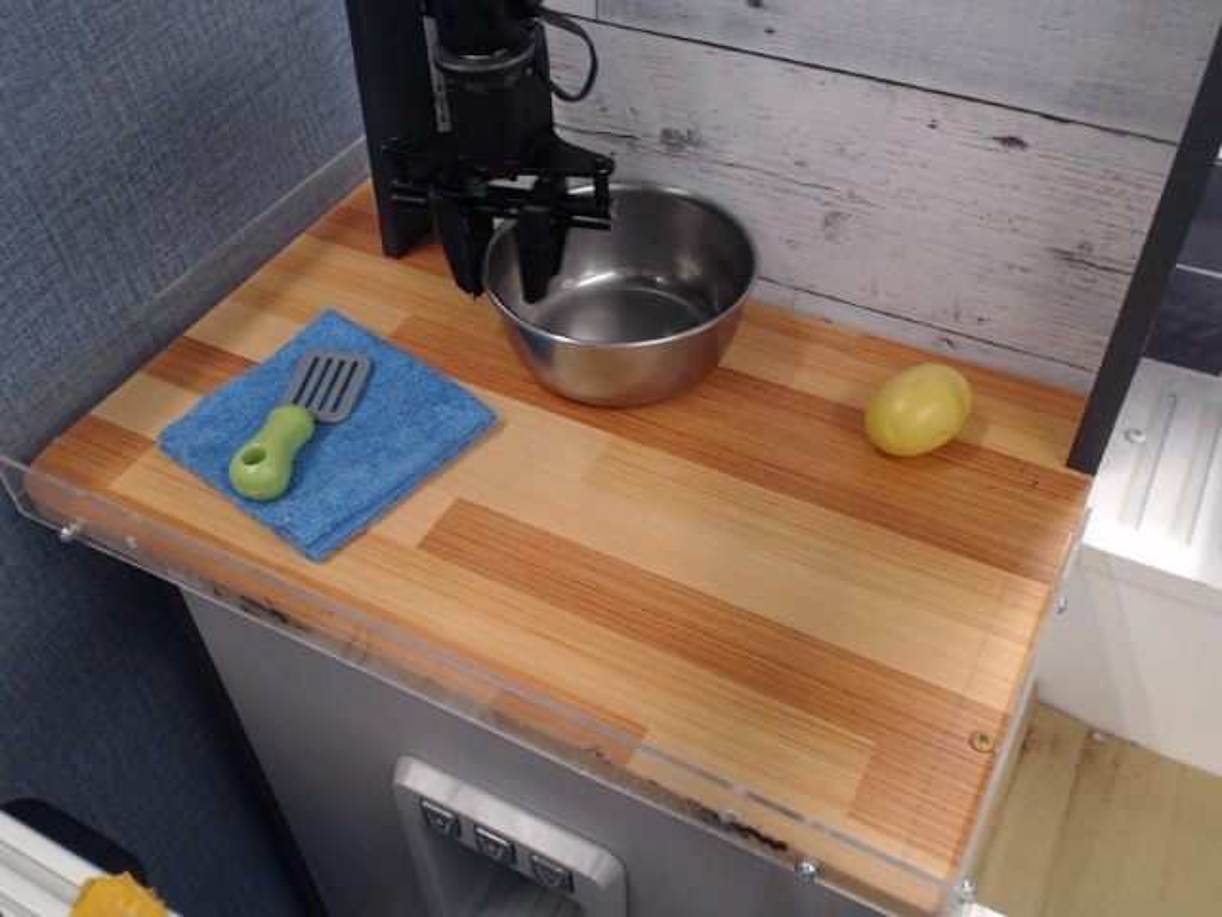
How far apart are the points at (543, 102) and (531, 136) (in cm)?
1.8
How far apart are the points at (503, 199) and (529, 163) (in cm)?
2.5
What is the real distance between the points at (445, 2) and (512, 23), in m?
0.027
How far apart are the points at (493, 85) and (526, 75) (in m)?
0.020
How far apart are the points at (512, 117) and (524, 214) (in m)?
0.047
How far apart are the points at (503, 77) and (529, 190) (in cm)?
5.8
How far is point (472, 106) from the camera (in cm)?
45.9
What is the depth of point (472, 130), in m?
0.467
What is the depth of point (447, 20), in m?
0.437
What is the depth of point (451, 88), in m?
0.457
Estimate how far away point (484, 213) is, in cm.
50.0
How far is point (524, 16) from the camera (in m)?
0.443
